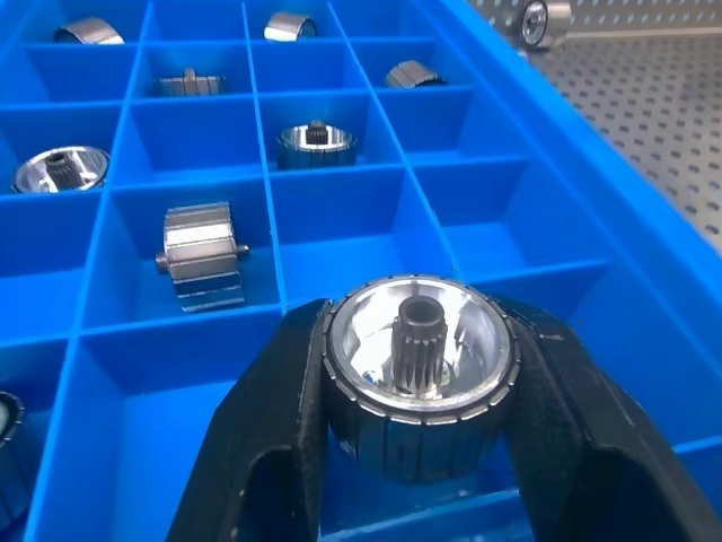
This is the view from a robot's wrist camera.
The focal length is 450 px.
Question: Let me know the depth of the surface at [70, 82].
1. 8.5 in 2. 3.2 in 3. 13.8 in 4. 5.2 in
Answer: 1

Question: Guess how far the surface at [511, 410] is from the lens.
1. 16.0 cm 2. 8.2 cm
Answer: 2

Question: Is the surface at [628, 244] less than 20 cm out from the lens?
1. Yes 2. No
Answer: 1

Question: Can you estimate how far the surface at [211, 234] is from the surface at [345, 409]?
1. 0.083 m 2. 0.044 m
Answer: 1

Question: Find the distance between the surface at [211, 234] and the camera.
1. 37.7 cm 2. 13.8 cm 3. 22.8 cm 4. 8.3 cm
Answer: 2

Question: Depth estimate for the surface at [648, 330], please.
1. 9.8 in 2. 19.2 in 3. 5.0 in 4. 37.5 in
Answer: 3

